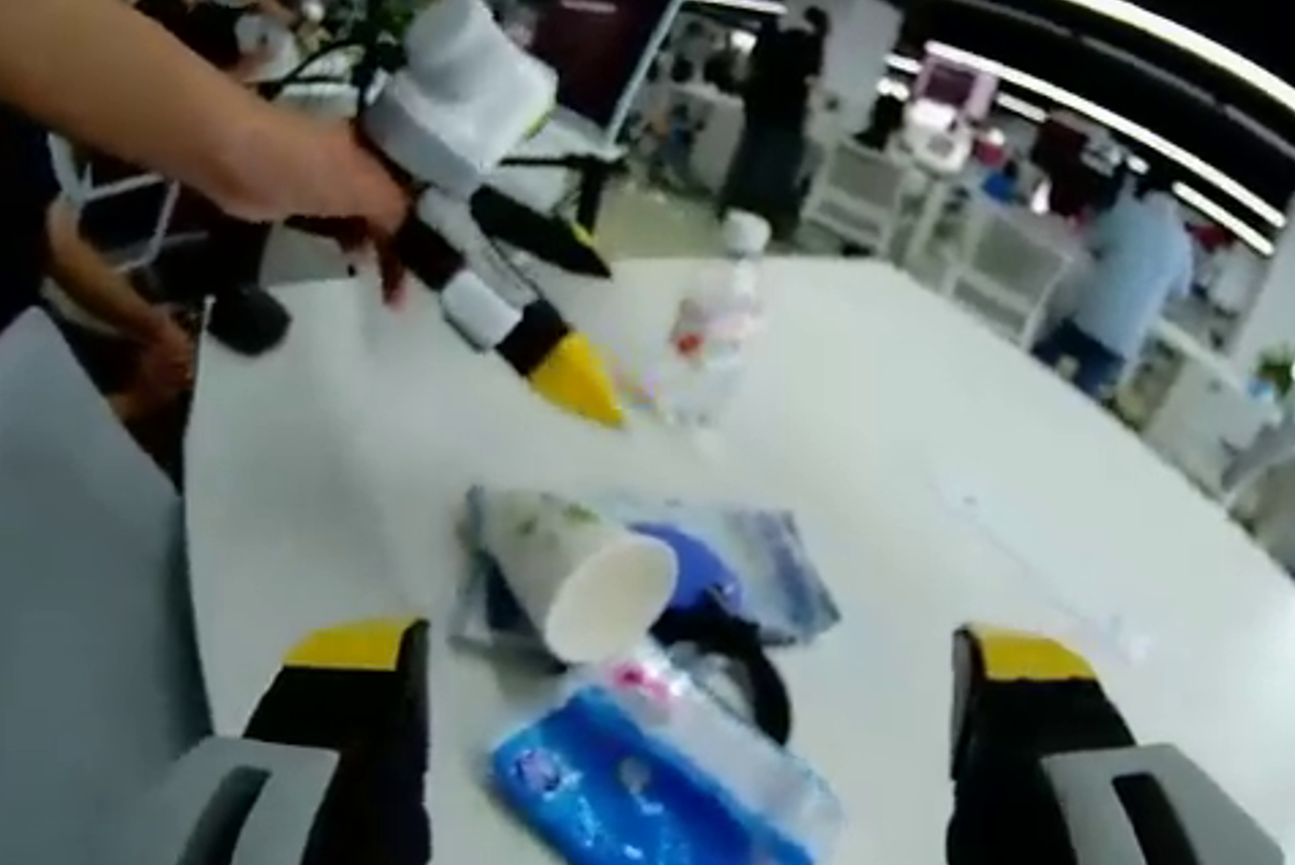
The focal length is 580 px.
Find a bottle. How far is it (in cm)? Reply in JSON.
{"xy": [718, 323], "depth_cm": 42.6}
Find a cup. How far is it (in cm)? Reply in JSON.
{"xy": [590, 582], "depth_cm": 24.1}
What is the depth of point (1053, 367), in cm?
236.4
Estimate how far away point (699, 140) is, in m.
4.159
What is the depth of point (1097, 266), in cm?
208.7
